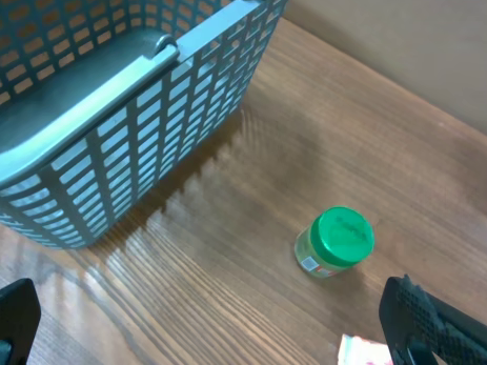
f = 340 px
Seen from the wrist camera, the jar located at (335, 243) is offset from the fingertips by fourteen centimetres to the right.
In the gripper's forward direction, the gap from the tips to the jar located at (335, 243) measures twenty-three centimetres.
